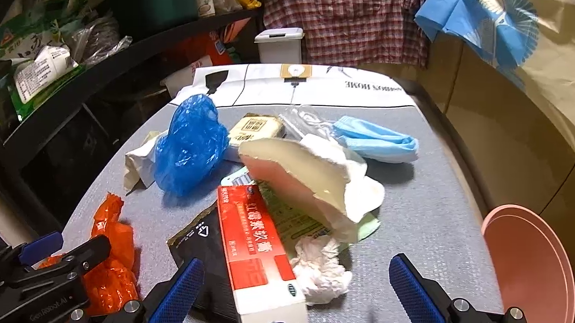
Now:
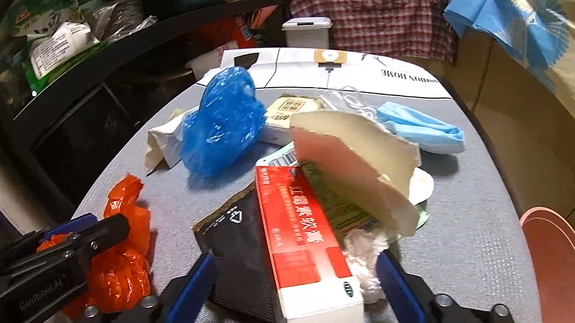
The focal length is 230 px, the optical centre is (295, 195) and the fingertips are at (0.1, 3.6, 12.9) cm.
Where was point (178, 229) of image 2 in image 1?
[155, 244]
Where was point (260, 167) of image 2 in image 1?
[221, 187]
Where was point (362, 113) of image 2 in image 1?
[317, 130]
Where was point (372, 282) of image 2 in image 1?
[325, 284]
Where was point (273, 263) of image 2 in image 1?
[229, 270]
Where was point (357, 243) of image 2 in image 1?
[307, 249]
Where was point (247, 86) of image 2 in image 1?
[210, 111]
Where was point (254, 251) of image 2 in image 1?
[219, 260]
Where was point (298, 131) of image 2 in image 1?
[246, 157]
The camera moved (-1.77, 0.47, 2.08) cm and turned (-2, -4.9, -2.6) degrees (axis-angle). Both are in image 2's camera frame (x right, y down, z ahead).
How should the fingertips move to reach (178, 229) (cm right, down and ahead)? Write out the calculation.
Match in image 1: (155, 244)
Lens distortion: too large to triangulate
Estimated depth ≈ 16.9 cm
Right of the camera ≈ -9.6 cm
Down from the camera ≈ 2.8 cm
Offset = (right, down, depth) - fingertips = (-9.6, 2.8, 16.9) - (0.1, 3.6, 12.9) = (-9.7, -0.8, 4.0) cm
Between the fingers? no
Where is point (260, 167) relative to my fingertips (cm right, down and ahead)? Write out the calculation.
Match in image 1: (221, 187)
Lens distortion: too large to triangulate
Estimated depth ≈ 15.1 cm
Right of the camera = (x - centre x) * depth / focal length = (260 - 295) * 15.1 / 230 = -2.3 cm
Down from the camera = (y - centre y) * depth / focal length = (167 - 195) * 15.1 / 230 = -1.8 cm
Offset = (right, down, depth) - fingertips = (-2.3, -1.8, 15.1) - (0.1, 3.6, 12.9) = (-2.4, -5.4, 2.2) cm
Between the fingers? no
